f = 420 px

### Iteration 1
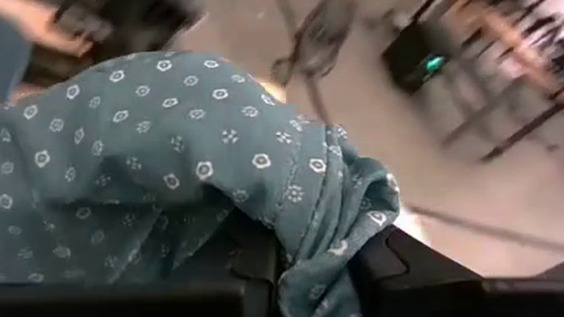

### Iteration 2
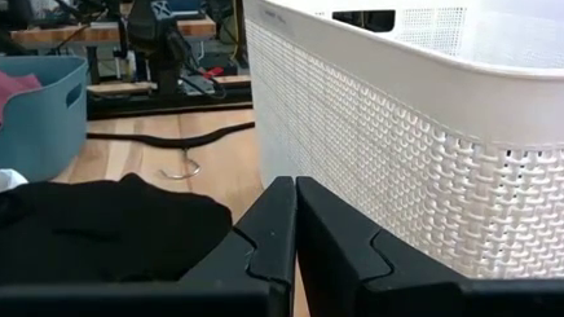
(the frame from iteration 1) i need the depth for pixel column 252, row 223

7.9 cm

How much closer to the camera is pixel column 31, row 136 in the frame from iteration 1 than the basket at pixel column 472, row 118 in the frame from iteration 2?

4.2 cm

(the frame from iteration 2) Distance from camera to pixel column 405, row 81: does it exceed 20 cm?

no

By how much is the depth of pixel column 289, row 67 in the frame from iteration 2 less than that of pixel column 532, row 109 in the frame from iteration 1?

328.9 cm

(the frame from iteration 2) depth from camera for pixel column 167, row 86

73.5 cm

